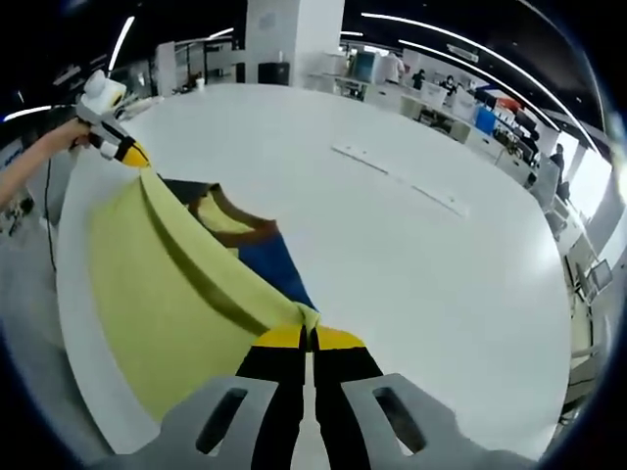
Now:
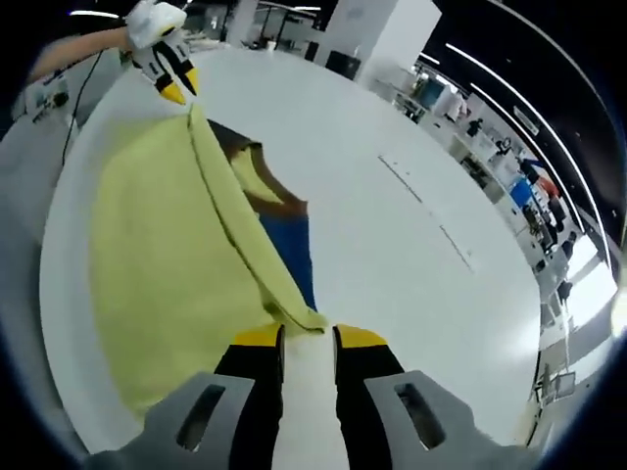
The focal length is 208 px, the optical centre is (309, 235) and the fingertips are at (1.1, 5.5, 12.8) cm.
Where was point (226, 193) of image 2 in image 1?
[197, 244]
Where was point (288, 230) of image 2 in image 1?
[266, 252]
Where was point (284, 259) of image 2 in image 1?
[269, 280]
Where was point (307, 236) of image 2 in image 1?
[285, 250]
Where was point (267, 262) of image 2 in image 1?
[252, 290]
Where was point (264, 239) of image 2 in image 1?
[243, 270]
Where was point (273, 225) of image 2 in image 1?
[252, 253]
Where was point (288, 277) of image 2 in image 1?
[277, 295]
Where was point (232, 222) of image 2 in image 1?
[208, 267]
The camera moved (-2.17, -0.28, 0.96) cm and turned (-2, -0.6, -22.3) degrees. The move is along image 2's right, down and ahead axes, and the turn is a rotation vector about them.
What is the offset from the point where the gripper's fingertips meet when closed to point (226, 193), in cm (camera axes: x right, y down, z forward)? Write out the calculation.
Same point in image 1: (197, 244)
Lens distortion: too large to triangulate
Depth ≈ 19.7 cm
Right of the camera ≈ -8.5 cm
Down from the camera ≈ -4.3 cm
Offset = (right, down, depth) − fingertips = (-8.5, -4.3, 19.7) − (1.1, 5.5, 12.8) = (-9.6, -9.8, 6.9) cm
Would the fingertips close on that exact spot? no
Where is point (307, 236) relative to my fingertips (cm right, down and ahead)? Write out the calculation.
Same point in image 1: (285, 250)
Lens distortion: small
With the camera's turn undone = (285, 250) rotated by (2, 0.6, 22.3) degrees = (285, 233)
Disparity in x = 285 − 307 = -22 px
Pixels from centre = 285 − 309 = -24 px
Depth = (focal length × move right − pixels from centre × move ahead) / disparity = (208 × (-2.17) − (-24) × 0.96) / (-22) = (-451.36 − (-23.04)) / (-22) = -428.32 / (-22) = 19.5 cm
Right of the camera = (x − centre x) × depth / focal length = (307 − 309) × 19.5 / 208 = -0.2 cm
Down from the camera = (y − centre y) × depth / focal length = (236 − 235) × 19.5 / 208 = 0.1 cm
Offset = (right, down, depth) − fingertips = (-0.2, 0.1, 19.5) − (1.1, 5.5, 12.8) = (-1.3, -5.4, 6.7) cm
Would the fingertips close on that exact spot? no
